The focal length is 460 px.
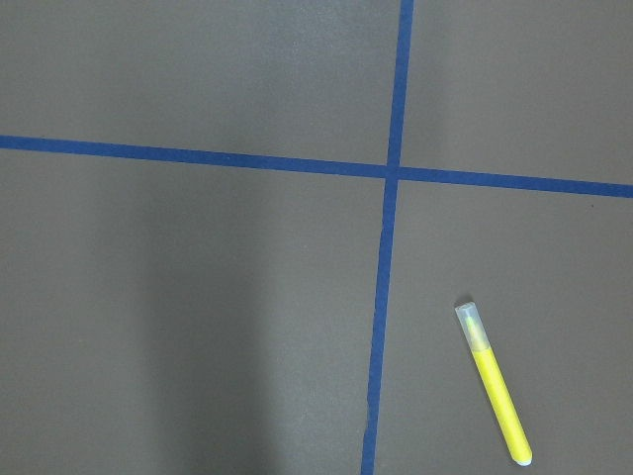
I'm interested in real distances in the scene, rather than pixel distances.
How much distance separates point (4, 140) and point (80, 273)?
0.119 metres

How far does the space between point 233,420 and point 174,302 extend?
0.105m

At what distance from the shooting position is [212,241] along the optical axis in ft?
1.174

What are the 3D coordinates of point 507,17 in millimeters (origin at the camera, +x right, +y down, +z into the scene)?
(150, -171, 357)

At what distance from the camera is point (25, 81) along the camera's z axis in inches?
13.80

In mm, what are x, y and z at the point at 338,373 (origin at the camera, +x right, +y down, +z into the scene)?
(18, 109, 363)

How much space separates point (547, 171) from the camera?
0.361 meters

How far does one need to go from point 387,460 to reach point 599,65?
356mm

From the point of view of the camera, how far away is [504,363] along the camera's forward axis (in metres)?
0.365

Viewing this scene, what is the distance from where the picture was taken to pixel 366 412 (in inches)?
14.32

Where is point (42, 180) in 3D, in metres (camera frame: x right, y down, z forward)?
(-0.213, -0.043, 0.354)

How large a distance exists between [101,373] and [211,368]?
8.6 cm

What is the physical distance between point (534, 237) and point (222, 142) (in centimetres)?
25.8

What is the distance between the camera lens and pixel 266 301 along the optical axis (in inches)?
14.18

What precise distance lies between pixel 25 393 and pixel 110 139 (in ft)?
0.693

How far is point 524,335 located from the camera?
0.365 metres

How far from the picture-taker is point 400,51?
1.168ft

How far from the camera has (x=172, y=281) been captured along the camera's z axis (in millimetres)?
358
